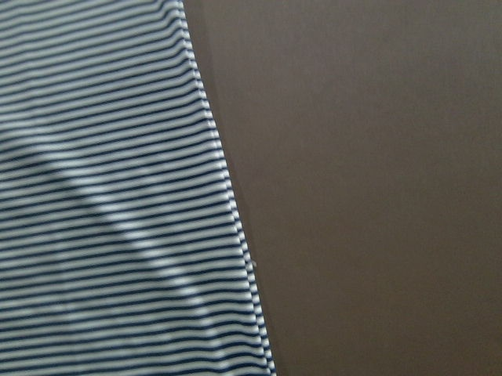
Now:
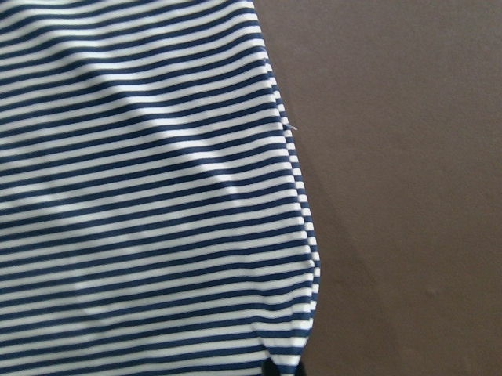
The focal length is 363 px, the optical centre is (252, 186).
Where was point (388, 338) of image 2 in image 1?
out of view
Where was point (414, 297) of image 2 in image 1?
out of view
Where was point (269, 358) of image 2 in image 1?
out of view
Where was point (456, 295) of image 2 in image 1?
out of view
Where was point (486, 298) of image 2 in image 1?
out of view
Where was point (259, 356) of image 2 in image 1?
out of view
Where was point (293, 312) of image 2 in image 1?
out of view
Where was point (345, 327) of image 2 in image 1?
out of view
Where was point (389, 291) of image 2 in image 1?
out of view
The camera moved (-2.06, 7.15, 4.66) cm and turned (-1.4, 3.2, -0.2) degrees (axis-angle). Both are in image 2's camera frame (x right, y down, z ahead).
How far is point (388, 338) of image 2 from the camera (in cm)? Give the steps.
Match in image 1: out of view, so can't triangulate
Depth ~ 16.6 cm
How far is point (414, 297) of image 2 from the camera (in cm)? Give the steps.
Match in image 1: out of view, so can't triangulate
Depth ~ 16.6 cm
